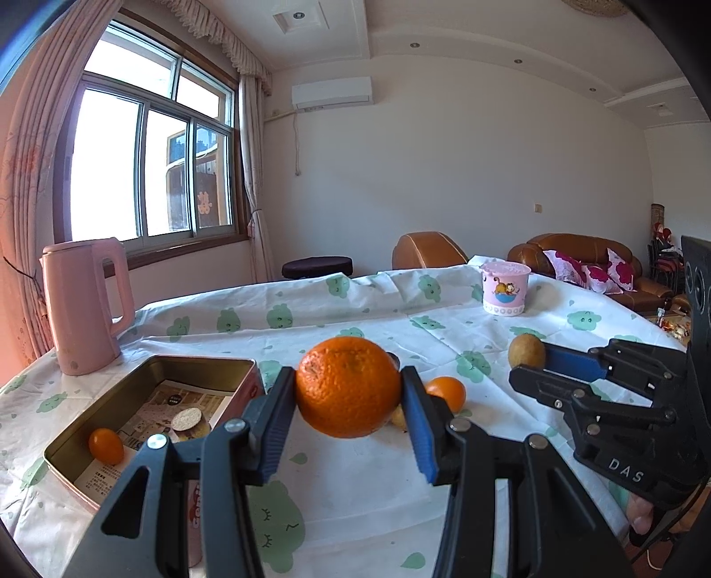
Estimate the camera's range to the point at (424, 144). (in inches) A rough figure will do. 88 in
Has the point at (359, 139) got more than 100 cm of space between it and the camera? Yes
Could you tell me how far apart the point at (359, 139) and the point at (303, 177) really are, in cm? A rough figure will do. 67 cm
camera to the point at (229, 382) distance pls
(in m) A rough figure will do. 0.27 m
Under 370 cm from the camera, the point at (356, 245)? Yes
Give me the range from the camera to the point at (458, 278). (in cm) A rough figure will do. 54 cm
